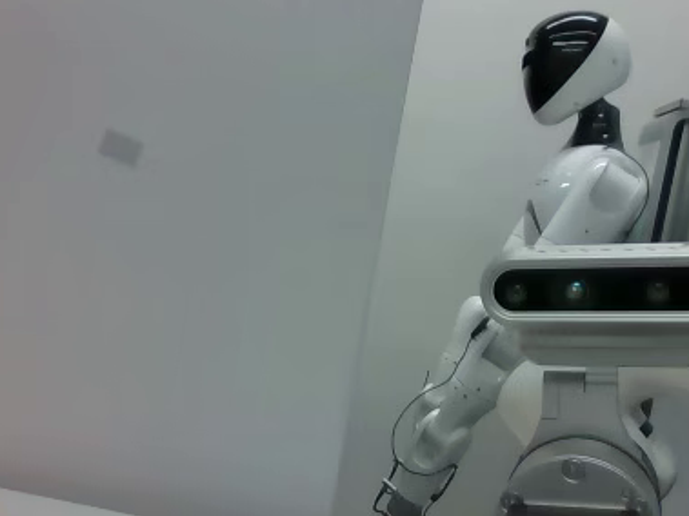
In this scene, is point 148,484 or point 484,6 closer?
point 148,484

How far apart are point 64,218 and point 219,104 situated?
0.475ft

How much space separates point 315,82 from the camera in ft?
2.68

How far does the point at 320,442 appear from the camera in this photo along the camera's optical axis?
0.83 meters

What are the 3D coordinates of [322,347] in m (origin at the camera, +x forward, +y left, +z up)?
(0.826, 0.016, -0.067)

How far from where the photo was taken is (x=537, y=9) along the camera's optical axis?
267.4 cm

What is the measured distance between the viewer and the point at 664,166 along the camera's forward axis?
206.9 cm

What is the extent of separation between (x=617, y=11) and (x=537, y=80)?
0.70 meters

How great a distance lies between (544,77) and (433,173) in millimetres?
638

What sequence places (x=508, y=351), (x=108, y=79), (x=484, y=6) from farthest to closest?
(x=484, y=6)
(x=508, y=351)
(x=108, y=79)

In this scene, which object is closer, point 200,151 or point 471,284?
point 200,151

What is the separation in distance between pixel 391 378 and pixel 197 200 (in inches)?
76.26

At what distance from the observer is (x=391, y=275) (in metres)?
2.72

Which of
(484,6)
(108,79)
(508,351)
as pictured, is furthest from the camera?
(484,6)

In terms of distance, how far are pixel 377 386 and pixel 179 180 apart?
1.95 metres

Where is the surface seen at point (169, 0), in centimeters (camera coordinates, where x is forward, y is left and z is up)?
(81.5, 12.9, 19.0)

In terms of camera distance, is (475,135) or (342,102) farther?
(475,135)

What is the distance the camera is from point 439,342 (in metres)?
2.70

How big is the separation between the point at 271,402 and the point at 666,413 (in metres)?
1.39

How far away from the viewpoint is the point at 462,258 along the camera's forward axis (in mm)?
2698

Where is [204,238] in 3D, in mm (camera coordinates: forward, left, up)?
(822, 104, 14)

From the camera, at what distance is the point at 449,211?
8.849ft

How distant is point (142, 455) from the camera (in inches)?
32.60
